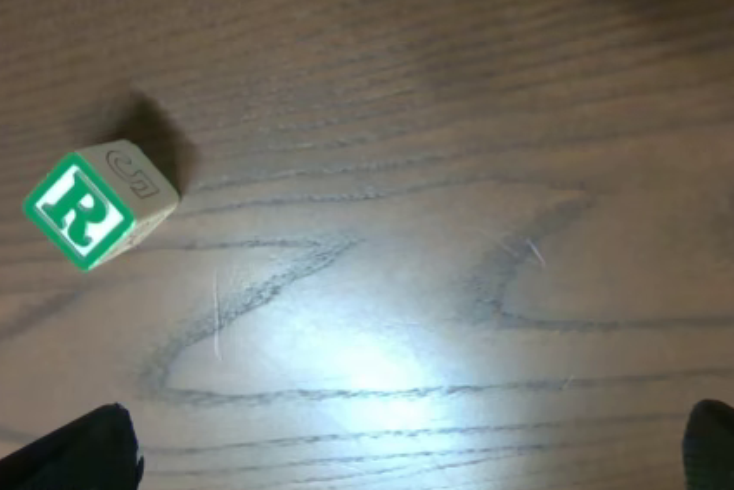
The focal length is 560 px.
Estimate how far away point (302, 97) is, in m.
0.191
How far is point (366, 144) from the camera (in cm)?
19.3
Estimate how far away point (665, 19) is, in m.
0.172
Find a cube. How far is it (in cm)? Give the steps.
Location: (104, 198)
Opposite edges: (56, 245), (144, 157)
Size in the image = sqrt((144 - 56)^2 + (245 - 157)^2) = 124 px
Physical size: about 4.1 cm
Distance from the camera = focal length * physical size / size in the image = 560 * 4.1 / 124 = 18.5 cm
